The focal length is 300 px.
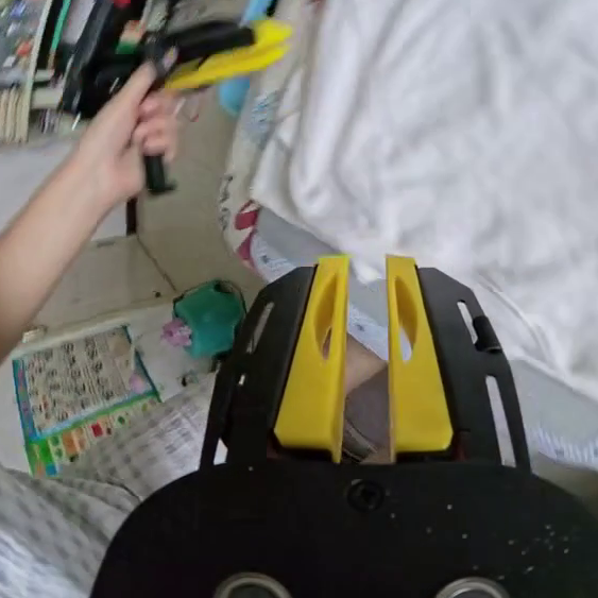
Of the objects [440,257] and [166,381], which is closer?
[440,257]

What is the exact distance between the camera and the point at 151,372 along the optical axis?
160.9 cm

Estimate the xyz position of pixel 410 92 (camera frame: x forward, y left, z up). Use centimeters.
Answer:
(27.2, -11.6, 23.4)

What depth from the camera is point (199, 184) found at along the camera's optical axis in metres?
1.681

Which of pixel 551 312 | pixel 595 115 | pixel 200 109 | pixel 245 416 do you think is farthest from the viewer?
pixel 200 109

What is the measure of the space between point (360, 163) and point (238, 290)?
4.620 feet

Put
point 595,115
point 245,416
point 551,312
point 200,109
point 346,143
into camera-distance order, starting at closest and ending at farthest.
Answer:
point 245,416
point 595,115
point 551,312
point 346,143
point 200,109

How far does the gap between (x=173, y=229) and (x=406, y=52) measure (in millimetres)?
2079

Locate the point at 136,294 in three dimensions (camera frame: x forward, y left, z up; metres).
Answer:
(2.169, 1.244, 0.010)

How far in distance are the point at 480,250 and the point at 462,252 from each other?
2.1cm

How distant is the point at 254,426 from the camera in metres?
0.069

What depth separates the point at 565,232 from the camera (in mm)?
207

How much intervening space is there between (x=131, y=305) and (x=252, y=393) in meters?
2.334

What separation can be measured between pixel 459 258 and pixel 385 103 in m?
0.207

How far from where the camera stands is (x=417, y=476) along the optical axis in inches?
1.88

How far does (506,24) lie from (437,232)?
0.832ft

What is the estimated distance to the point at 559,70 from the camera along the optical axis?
15.9 centimetres

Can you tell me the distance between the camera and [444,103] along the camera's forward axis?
9.84 inches

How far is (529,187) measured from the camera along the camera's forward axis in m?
0.220

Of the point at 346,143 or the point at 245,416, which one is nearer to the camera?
the point at 245,416

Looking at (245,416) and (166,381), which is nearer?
(245,416)

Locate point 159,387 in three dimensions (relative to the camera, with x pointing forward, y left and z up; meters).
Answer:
(1.549, 0.766, -0.475)

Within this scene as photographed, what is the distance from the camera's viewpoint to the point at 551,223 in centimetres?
21.5
